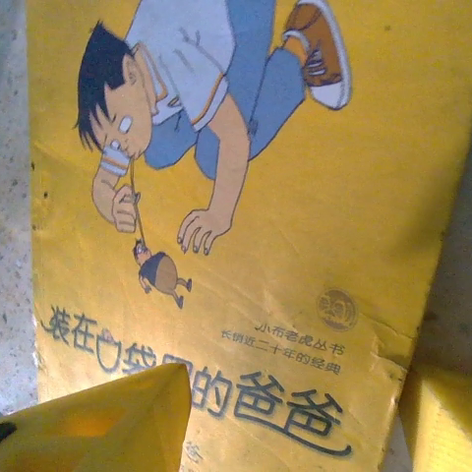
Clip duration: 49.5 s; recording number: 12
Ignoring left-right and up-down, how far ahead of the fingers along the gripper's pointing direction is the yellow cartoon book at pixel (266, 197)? Roughly 1.8cm.
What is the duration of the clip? The clip lasts 49.5 s.
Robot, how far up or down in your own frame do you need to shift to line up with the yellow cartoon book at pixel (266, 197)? Up 4.1cm.
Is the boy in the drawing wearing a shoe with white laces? Yes, he has a brown shoe with white laces.
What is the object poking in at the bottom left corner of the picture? A yellow gripper finger
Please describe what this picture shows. A yellow book with Chinese writing and a cartoon of a kneeling boy dangling a tiny man lies on a grey speckled surface, with yellow gripper fingers at the bottom of the view.
